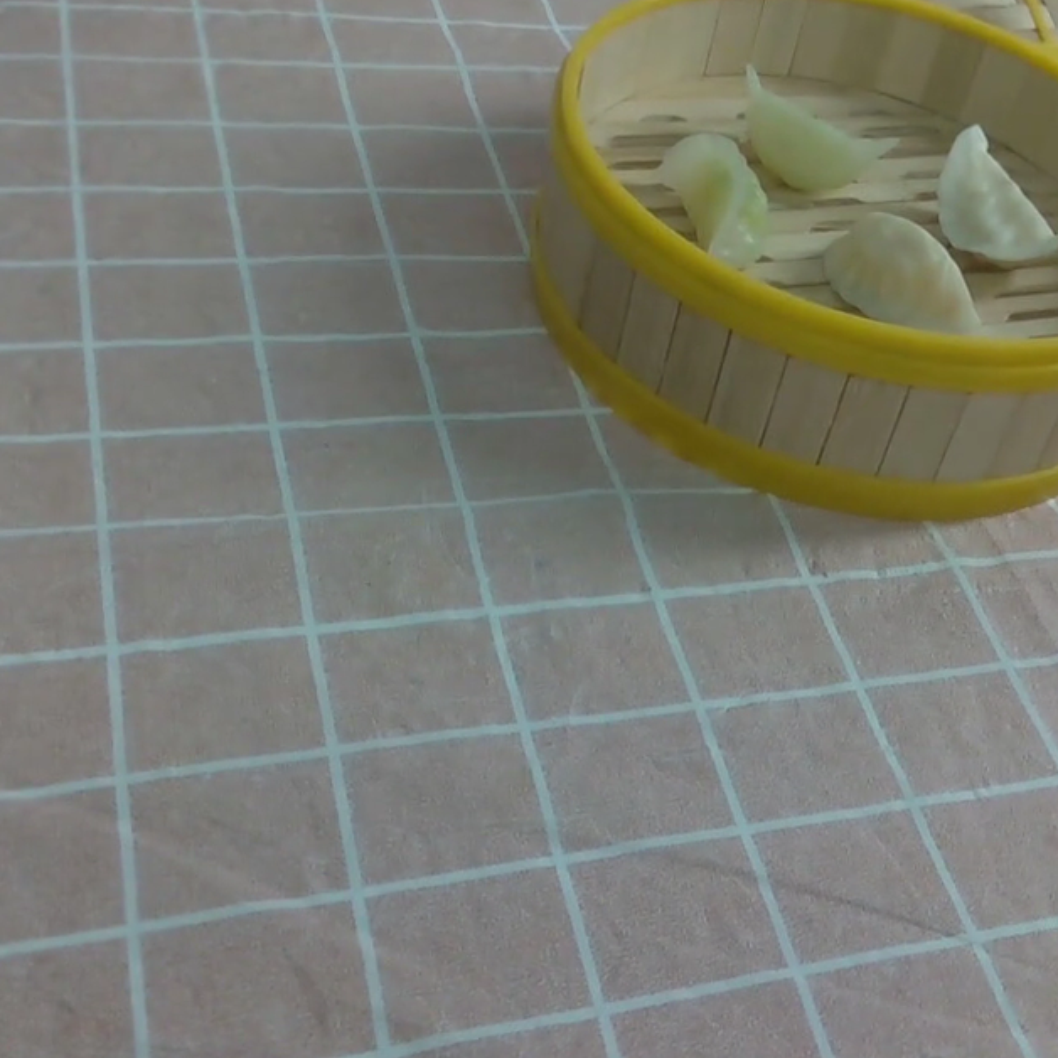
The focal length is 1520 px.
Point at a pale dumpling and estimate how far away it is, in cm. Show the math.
Pixel: (895, 275)
Edges: (826, 247), (972, 296)
Span in pixels = sqrt((972 - 826)^2 + (296 - 247)^2) = 154 px
Physical span: about 5.2 cm
Distance = focal length * physical span / span in pixels = 1520 * 5.2 / 154 = 51.3 cm
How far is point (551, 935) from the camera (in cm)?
35.7
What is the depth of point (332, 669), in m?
0.397
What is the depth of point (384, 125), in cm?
57.8
